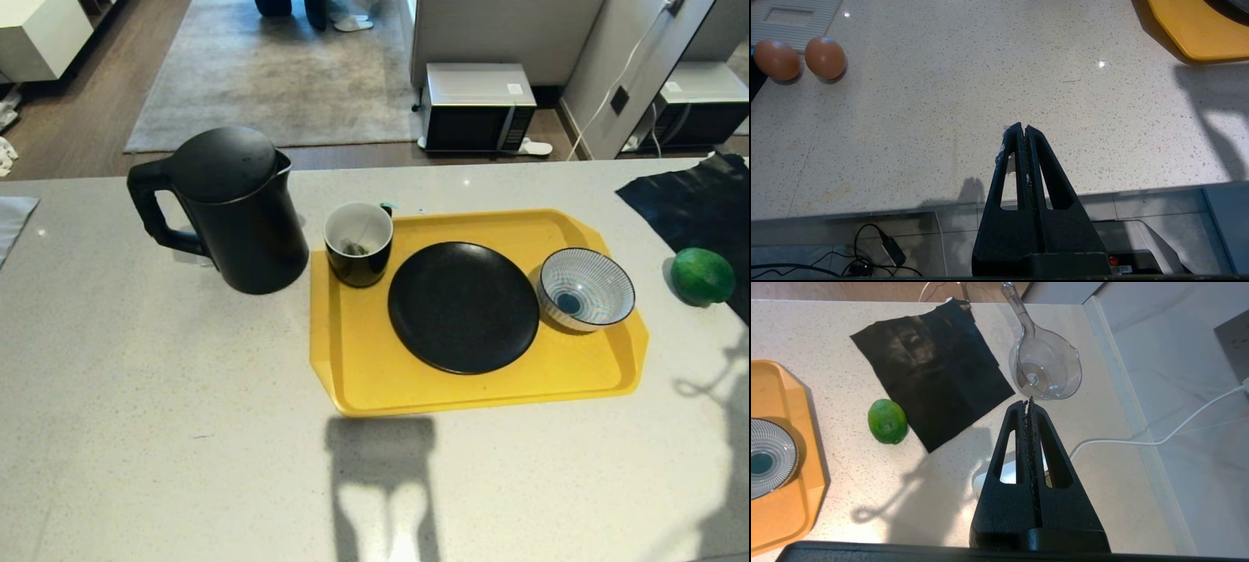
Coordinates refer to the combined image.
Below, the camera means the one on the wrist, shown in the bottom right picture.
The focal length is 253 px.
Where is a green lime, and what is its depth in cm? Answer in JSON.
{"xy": [886, 420], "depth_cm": 41.4}
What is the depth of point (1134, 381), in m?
0.71
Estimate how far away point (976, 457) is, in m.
0.50
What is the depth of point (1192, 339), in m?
0.56
